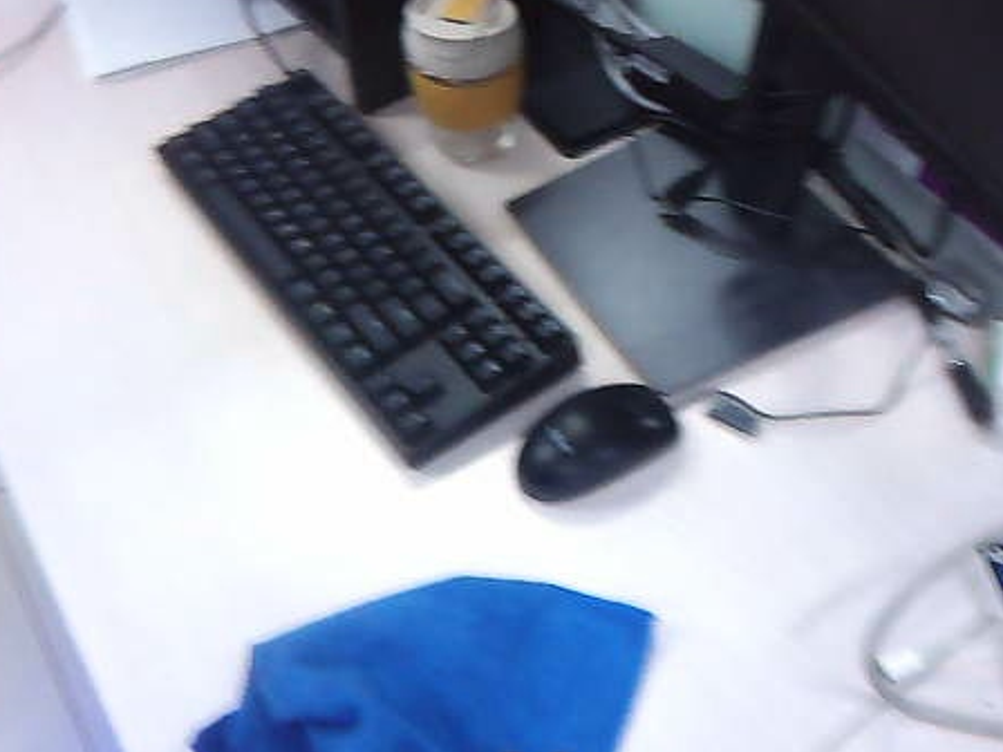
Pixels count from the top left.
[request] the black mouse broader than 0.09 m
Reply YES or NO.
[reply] NO
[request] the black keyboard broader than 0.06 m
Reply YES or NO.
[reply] YES
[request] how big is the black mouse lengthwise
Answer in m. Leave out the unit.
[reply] 0.110
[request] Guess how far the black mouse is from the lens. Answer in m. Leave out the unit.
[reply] 0.627
